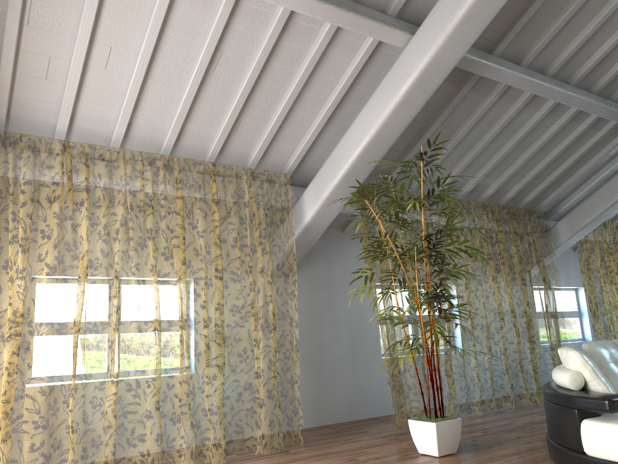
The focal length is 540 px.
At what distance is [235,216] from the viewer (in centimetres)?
1098

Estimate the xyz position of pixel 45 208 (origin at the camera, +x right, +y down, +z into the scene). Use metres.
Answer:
(-5.65, -0.50, 11.47)

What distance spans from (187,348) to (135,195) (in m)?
10.0

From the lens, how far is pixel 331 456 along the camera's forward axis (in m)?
4.36

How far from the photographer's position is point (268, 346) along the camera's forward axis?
9.71 m

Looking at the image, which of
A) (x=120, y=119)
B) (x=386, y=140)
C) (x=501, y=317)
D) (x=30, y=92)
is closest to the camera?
(x=30, y=92)

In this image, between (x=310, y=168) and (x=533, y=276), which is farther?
(x=533, y=276)

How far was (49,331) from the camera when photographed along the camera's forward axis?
10.9 meters

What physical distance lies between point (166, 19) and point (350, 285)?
385cm

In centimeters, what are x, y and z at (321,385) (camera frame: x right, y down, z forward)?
(14, 174, 607)

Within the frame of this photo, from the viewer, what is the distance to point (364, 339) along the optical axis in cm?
654

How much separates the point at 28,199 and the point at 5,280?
5.73 feet

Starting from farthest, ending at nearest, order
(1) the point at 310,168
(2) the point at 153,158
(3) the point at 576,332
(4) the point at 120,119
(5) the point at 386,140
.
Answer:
(2) the point at 153,158
(3) the point at 576,332
(1) the point at 310,168
(5) the point at 386,140
(4) the point at 120,119

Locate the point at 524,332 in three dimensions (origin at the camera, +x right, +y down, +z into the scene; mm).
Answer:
(4358, 2035, 10840)

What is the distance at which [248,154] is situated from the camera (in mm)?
5145

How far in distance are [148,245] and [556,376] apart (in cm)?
911

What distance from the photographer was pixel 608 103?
5930mm

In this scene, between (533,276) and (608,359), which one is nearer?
(608,359)

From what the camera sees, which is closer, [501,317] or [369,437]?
[369,437]

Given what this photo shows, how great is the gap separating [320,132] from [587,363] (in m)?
3.02

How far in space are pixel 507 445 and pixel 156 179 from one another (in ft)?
28.4

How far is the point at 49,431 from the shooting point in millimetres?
9378

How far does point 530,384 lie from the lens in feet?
34.7
